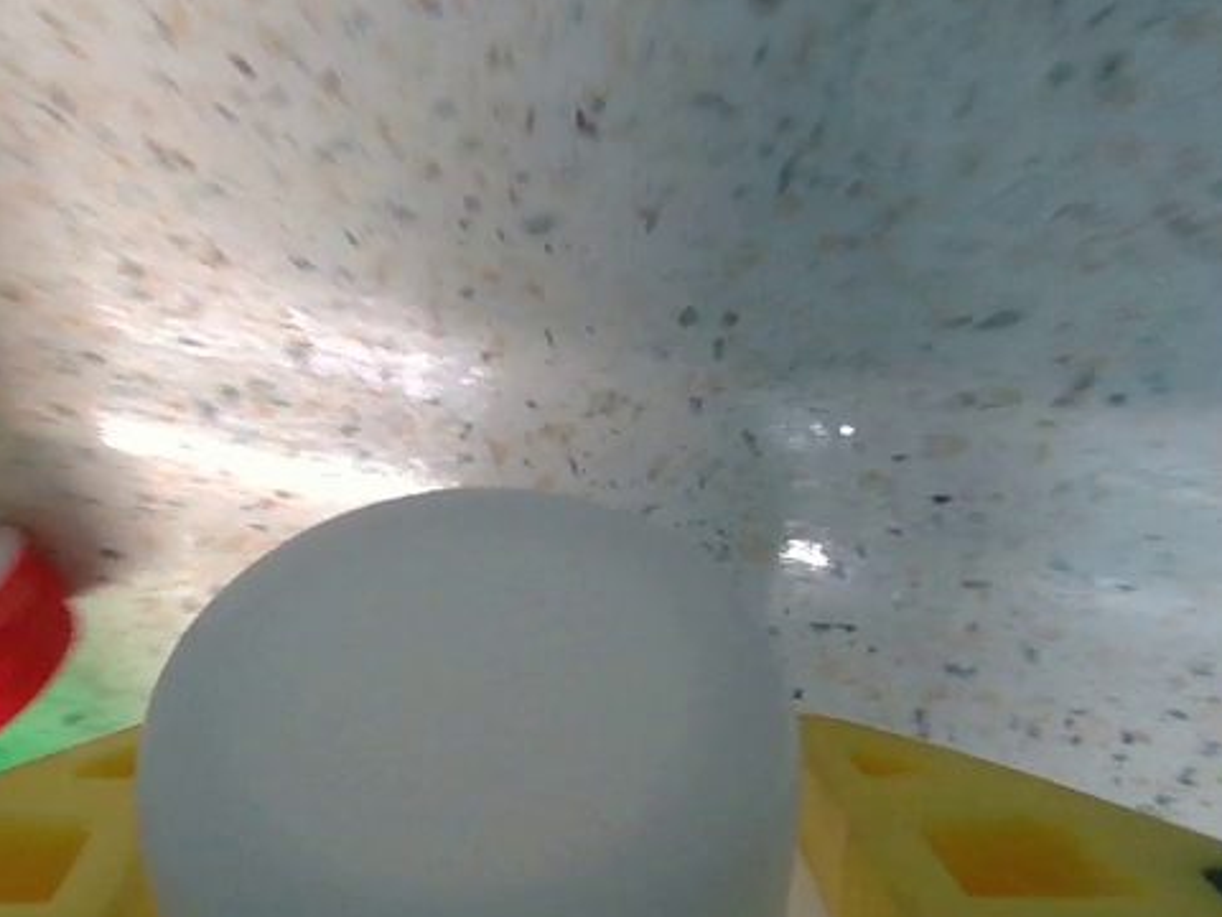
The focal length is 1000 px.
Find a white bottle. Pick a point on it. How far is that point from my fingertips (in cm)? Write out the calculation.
Where the fingertips would meet: pixel (502, 767), depth ≈ 9.3 cm
White bottle: pixel (469, 745), depth ≈ 6.3 cm
Forward = object depth - fingertip depth = 6.3 - 9.3 = -3.0 cm
Right of the fingertips ≈ -0.3 cm
Down from the fingertips ≈ -1.2 cm
Total distance = √(forward² + right² + down²) = √((-3.0)² + (-0.3)² + (-1.2)²) = 3.2 cm
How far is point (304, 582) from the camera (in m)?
0.07
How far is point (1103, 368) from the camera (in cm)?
11.2
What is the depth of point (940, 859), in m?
0.07
